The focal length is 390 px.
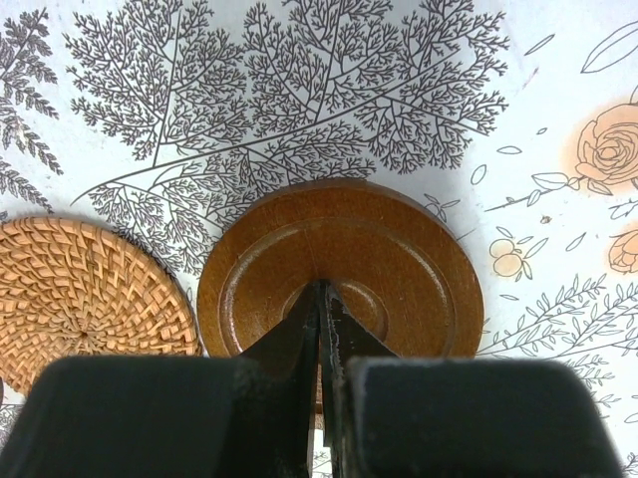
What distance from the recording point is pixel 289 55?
0.124 metres

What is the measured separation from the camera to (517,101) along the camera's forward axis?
4.85 inches

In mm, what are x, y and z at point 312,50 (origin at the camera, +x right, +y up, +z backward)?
(-3, 61, -122)

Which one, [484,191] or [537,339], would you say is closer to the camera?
[484,191]

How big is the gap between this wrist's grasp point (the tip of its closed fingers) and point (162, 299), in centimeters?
6.5

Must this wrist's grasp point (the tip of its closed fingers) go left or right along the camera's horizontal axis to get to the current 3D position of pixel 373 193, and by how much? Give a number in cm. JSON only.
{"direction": "right", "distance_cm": 1.8}

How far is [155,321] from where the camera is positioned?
0.164m

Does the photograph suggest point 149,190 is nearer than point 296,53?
No

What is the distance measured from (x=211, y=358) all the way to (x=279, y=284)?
0.110 m

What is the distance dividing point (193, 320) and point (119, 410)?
0.462 ft

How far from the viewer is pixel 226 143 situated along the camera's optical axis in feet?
0.448

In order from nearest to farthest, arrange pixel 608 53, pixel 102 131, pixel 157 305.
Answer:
pixel 608 53, pixel 102 131, pixel 157 305

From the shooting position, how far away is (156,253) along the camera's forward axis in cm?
15.6

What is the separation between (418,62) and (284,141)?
5.0 cm

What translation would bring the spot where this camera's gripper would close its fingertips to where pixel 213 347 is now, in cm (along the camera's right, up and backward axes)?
(-4.3, -2.3, -0.7)

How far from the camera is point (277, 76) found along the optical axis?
12.6cm

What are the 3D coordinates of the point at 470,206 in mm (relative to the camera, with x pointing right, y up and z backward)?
(52, 13, -138)

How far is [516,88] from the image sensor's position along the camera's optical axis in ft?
0.400

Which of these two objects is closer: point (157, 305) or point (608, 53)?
point (608, 53)

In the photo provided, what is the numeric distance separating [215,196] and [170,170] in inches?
0.73

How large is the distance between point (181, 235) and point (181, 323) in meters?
0.038

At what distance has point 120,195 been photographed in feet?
0.483

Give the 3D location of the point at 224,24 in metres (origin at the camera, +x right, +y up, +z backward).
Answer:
(-0.031, 0.069, -0.122)

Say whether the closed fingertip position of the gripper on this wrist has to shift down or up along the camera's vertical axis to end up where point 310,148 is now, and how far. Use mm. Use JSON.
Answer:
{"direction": "up", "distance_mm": 51}

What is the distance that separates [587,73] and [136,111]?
14.7cm

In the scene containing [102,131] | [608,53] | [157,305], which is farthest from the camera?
[157,305]

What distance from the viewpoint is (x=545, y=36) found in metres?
0.116
